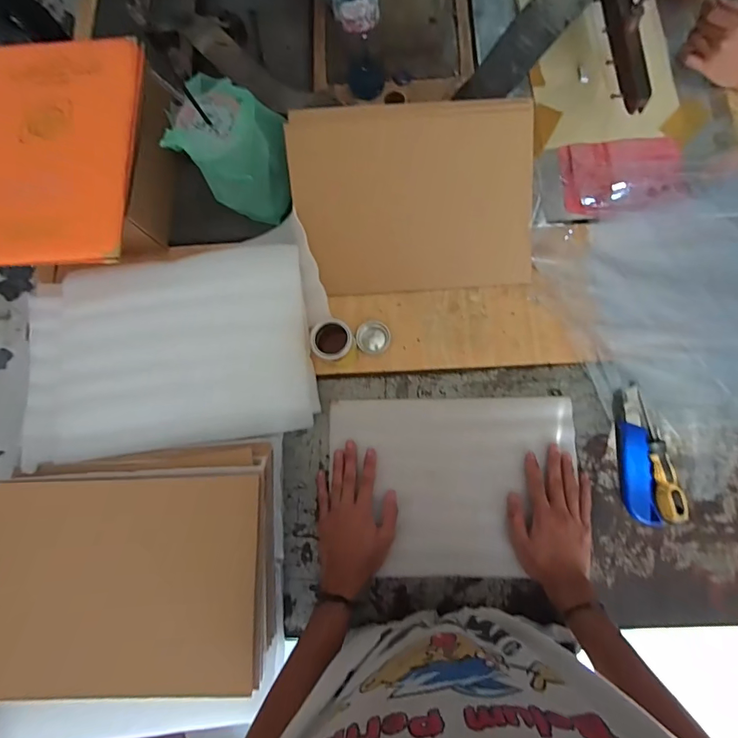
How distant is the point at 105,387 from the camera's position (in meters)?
0.606

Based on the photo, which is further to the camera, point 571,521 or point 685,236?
point 685,236

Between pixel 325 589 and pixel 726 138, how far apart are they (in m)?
0.889

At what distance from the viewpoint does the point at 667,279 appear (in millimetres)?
569

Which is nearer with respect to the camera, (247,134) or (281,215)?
(247,134)

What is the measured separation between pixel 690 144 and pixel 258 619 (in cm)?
90.9

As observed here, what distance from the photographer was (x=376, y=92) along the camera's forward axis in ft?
2.201

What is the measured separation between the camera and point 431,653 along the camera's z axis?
1.064 ft

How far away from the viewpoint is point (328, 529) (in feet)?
1.832

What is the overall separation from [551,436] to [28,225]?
0.740 metres

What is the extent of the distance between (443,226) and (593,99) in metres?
0.351

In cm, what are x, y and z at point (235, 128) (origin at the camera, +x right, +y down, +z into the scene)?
(-16.9, -31.2, 53.5)

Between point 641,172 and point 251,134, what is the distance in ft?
1.896

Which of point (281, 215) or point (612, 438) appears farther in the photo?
point (281, 215)

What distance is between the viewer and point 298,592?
582mm

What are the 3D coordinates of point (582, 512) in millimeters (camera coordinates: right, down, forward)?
(277, 181, 522)

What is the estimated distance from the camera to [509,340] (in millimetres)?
591

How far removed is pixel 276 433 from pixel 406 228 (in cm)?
34.6

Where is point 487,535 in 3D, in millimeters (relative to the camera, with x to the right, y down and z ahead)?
(162, 221, 557)

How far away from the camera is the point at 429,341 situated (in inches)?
23.89

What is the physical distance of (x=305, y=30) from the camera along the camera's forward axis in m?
0.724
